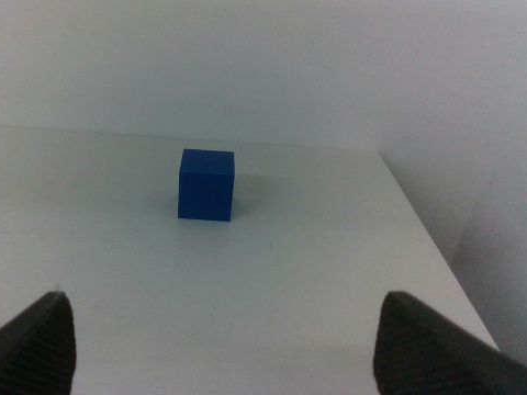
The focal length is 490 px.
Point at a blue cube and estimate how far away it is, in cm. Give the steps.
Pixel: (205, 191)
Endpoints: (204, 218), (208, 150)
Size in the image = √((208 - 204)² + (218 - 150)²) = 68 px
Physical size ≈ 6.7 cm
Distance = focal length × physical size / size in the image = 490 × 6.7 / 68 = 48.3 cm
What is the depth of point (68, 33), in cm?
58.8
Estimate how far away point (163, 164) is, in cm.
58.0
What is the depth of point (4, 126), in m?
0.646
